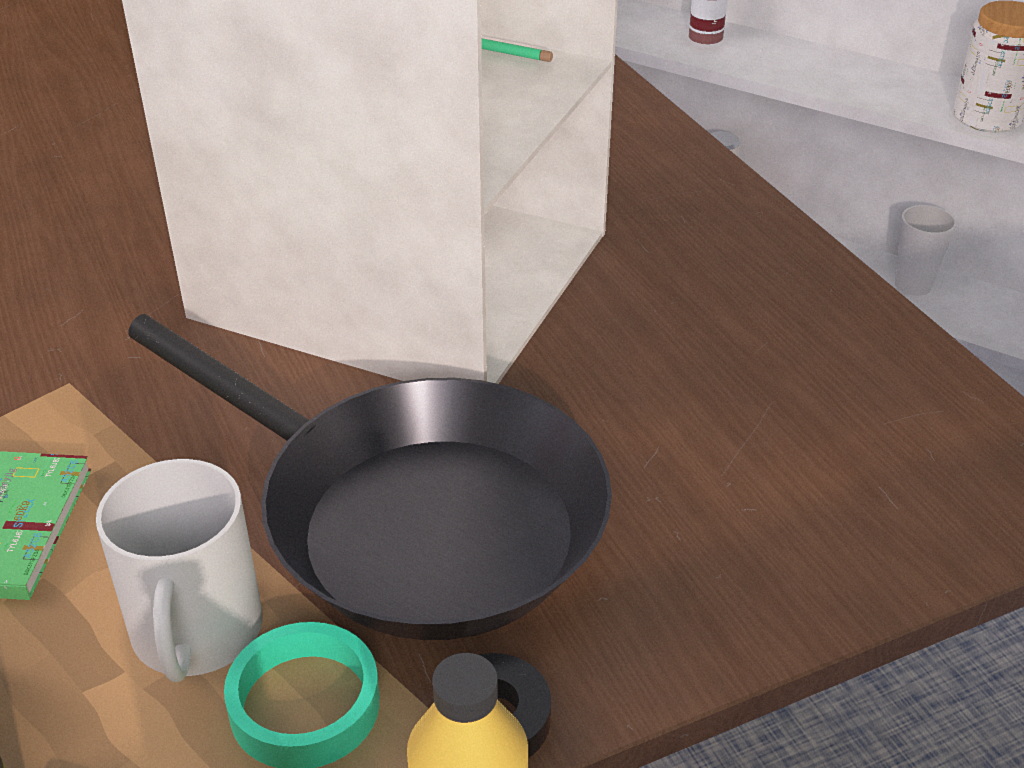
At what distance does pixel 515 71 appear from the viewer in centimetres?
108.1

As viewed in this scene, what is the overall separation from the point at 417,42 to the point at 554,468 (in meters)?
0.318

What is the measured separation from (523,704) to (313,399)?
350 millimetres

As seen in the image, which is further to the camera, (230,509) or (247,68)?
(247,68)

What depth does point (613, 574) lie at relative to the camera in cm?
88.6

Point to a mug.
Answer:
[186, 582]

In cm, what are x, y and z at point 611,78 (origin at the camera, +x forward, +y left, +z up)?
(110.7, -8.6, 26.3)

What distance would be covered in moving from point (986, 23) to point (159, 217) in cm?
98.8

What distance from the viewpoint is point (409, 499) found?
36.85 inches

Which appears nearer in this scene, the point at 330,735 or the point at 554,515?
the point at 330,735

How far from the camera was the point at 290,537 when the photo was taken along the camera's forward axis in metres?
0.882

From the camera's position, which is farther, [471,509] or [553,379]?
[553,379]

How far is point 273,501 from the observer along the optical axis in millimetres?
886

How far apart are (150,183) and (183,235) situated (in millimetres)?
263

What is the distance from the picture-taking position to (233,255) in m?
1.041

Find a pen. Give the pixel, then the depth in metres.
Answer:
[516, 50], 1.097 metres

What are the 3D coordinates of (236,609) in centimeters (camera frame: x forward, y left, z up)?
(80.7, 17.3, -14.1)

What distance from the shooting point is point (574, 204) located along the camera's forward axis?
120.1 cm

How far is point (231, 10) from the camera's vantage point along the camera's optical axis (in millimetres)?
894
